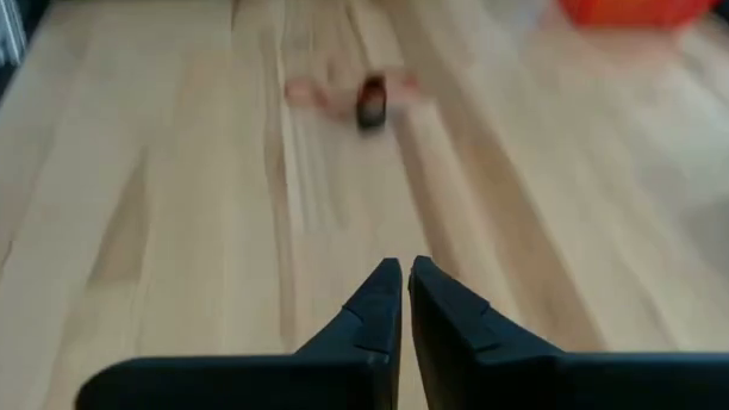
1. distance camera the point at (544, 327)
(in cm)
About 22.7 cm.
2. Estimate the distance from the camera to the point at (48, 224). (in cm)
About 26.0 cm.
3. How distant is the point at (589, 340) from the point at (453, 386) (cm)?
About 20.1 cm.
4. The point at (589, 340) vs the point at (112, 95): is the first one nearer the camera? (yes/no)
Yes.
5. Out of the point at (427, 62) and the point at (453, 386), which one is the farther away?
The point at (427, 62).
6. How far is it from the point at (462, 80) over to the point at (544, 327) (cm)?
About 23.0 cm.
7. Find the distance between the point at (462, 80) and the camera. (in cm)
About 35.7 cm.
